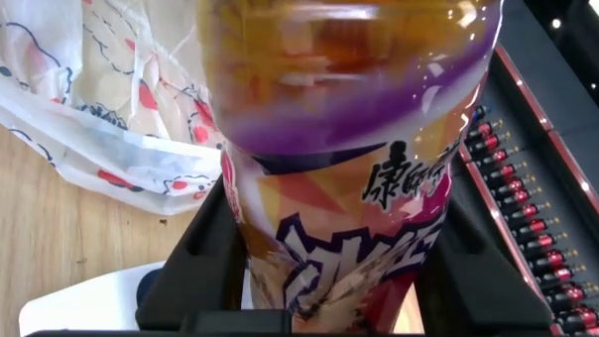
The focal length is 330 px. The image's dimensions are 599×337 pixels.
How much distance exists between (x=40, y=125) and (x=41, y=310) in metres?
0.098

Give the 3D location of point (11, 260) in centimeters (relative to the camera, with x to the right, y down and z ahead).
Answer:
(-14.0, 4.5, 15.6)

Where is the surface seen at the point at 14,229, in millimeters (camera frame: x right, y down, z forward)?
(-144, 31, 162)

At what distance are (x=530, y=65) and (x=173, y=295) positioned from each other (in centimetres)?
209.5

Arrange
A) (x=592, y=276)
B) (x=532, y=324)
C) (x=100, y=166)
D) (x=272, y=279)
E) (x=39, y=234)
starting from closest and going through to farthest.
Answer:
(x=532, y=324)
(x=272, y=279)
(x=39, y=234)
(x=100, y=166)
(x=592, y=276)

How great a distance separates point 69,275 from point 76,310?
5.5 centimetres

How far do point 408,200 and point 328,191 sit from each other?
18 mm

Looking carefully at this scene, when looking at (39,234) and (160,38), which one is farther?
(160,38)

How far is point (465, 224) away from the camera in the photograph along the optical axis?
0.287 feet

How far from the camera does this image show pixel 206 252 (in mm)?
81

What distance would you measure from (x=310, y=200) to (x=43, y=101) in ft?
0.663

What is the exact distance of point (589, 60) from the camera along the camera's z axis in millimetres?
1583

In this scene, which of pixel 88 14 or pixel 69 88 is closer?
pixel 69 88

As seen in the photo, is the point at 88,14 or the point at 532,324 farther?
the point at 88,14

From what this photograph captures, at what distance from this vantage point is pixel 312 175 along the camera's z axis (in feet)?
0.213

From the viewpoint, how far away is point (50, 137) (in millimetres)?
178

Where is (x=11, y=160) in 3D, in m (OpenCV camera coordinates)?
(-0.156, -0.005, 0.174)

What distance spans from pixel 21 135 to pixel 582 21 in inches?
89.46

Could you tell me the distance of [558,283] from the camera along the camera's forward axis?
4.579 feet

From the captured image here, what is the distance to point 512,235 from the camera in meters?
1.494

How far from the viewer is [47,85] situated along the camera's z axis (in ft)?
0.671

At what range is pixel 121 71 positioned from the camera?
0.275m

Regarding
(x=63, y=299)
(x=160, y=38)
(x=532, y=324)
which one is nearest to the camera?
(x=532, y=324)
